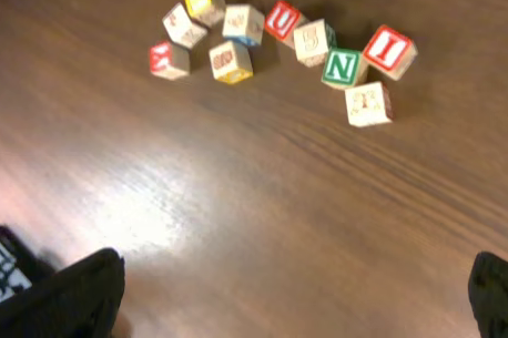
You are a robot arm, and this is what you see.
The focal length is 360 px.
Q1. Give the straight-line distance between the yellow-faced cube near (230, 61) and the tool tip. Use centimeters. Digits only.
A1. 29.0

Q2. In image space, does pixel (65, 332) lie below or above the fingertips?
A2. below

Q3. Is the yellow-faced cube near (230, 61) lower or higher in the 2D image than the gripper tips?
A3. higher

